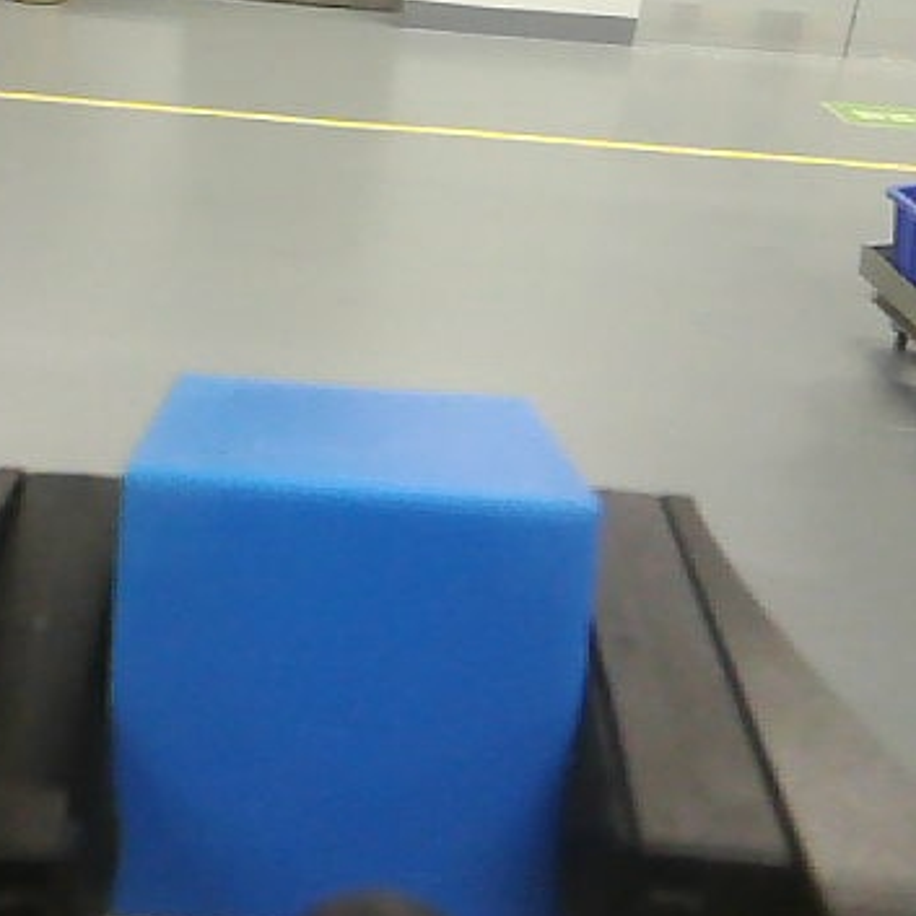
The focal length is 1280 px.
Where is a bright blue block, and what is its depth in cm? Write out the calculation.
Position in the image: (356, 569)
Edge pixels: (115, 643), (581, 676)
Apparent size = sqrt((581 - 115)**2 + (676 - 643)**2) = 467 px
Real size ~ 3.3 cm
Distance from the camera = focal length * real size / apparent size = 1280 * 3.3 / 467 = 9.0 cm
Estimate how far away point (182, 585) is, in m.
0.089
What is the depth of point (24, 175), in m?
3.035
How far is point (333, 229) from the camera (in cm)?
286.4
